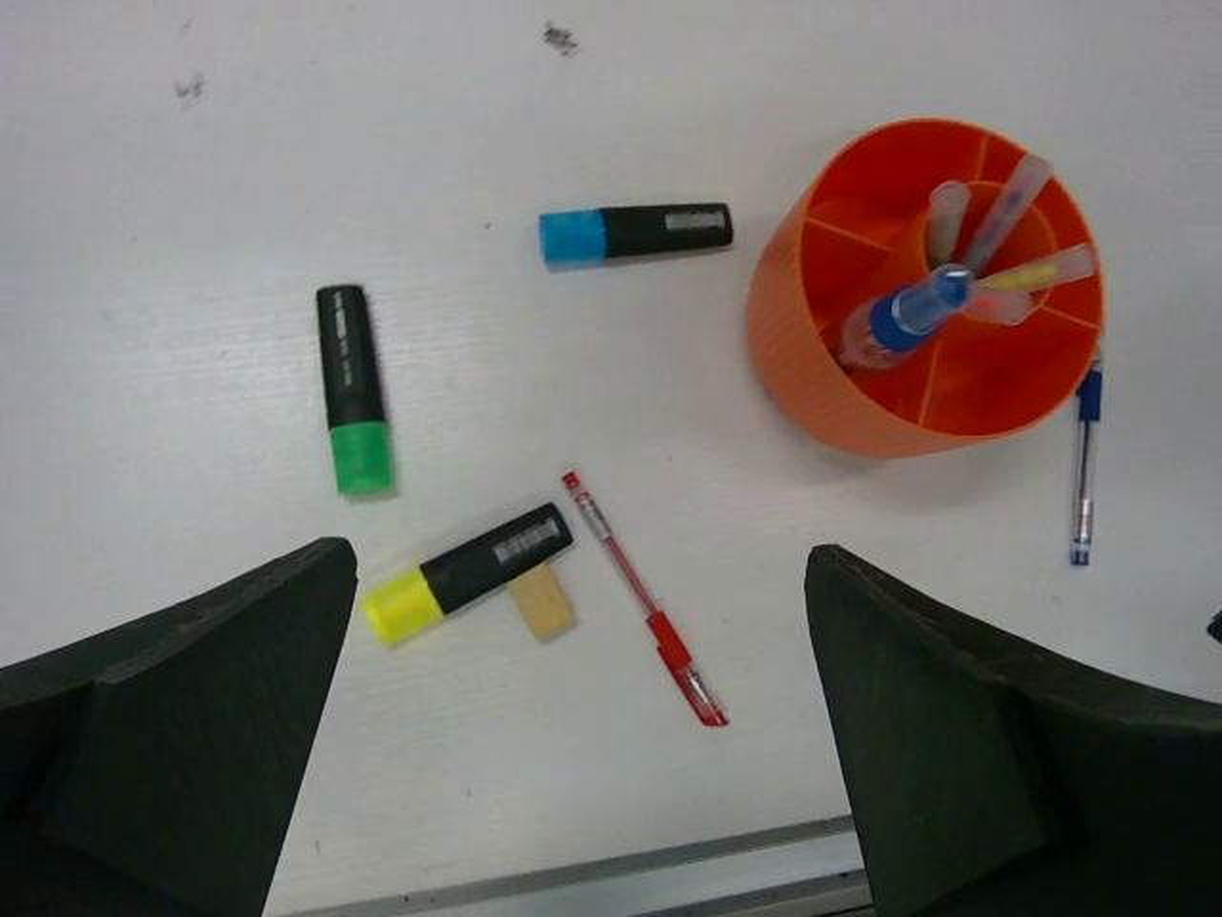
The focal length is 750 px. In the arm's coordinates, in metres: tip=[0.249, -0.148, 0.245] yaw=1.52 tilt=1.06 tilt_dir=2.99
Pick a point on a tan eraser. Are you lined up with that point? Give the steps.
Tan eraser: at (543, 604)
Going straight down, the gripper lands at: (513, 581)
Gap right in the picture ≈ 0.015 m
Gap up in the picture ≈ -0.010 m
Picture right, in the arm's axes = (cos(yaw), sin(yaw)) = (cos(1.52), sin(1.52)) = (0.051, 0.999)
Picture up, in the arm's axes = (-sin(yaw), cos(yaw)) = (-0.999, 0.051)
Move = gap right × picture right + gap up × picture up = 0.015 × (0.051, 0.999) + (-0.010) × (-0.999, 0.051) = (0.011, 0.014) m
Goal = tip + move = (0.249, -0.148) + (0.011, 0.014) = (0.260, -0.134) m
Length of the move = √(0.011² + 0.014²) = 0.018 m
Lined up (within 0.02 m)? 0.018 < 0.02, so yes
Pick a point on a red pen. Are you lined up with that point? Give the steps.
Red pen: at (671, 644)
Going straight down, the gripper lands at: (513, 581)
Gap right in the picture ≈ 0.080 m
Gap up in the picture ≈ -0.030 m
Picture right, in the arm's axes = (cos(yaw), sin(yaw)) = (cos(1.52), sin(1.52)) = (0.051, 0.999)
Picture up, in the arm's axes = (-sin(yaw), cos(yaw)) = (-0.999, 0.051)
Move = gap right × picture right + gap up × picture up = 0.080 × (0.051, 0.999) + (-0.030) × (-0.999, 0.051) = (0.034, 0.078) m
Goal = tip + move = (0.249, -0.148) + (0.034, 0.078) = (0.283, -0.070) m
Length of the move = √(0.034² + 0.078²) = 0.085 m
Lined up (within 0.02 m)? 0.085 ≥ 0.02, so no
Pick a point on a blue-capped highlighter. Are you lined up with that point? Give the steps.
Blue-capped highlighter: at (632, 235)
Going straight down, the gripper lands at: (513, 581)
Gap right in the picture ≈ 0.058 m
Gap up in the picture ≈ 0.180 m
Picture right, in the arm's axes = (cos(yaw), sin(yaw)) = (cos(1.52), sin(1.52)) = (0.051, 0.999)
Picture up, in the arm's axes = (-sin(yaw), cos(yaw)) = (-0.999, 0.051)
Move = gap right × picture right + gap up × picture up = 0.058 × (0.051, 0.999) + 0.180 × (-0.999, 0.051) = (-0.177, 0.067) m
Goal = tip + move = (0.249, -0.148) + (-0.177, 0.067) = (0.072, -0.081) m
Length of the move = √((-0.177)² + 0.067²) = 0.189 m
Lined up (within 0.02 m)? 0.189 ≥ 0.02, so no
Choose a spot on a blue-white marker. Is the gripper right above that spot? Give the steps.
Blue-white marker: at (913, 314)
Going straight down, the gripper lands at: (513, 581)
Gap right in the picture ≈ 0.133 m
Gap up in the picture ≈ 0.093 m
Picture right, in the arm's axes = (cos(yaw), sin(yaw)) = (cos(1.52), sin(1.52)) = (0.051, 0.999)
Picture up, in the arm's axes = (-sin(yaw), cos(yaw)) = (-0.999, 0.051)
Move = gap right × picture right + gap up × picture up = 0.133 × (0.051, 0.999) + 0.093 × (-0.999, 0.051) = (-0.086, 0.138) m
Goal = tip + move = (0.249, -0.148) + (-0.086, 0.138) = (0.163, -0.010) m
Length of the move = √((-0.086)² + 0.138²) = 0.163 m
Lined up (within 0.02 m)? 0.163 ≥ 0.02, so no
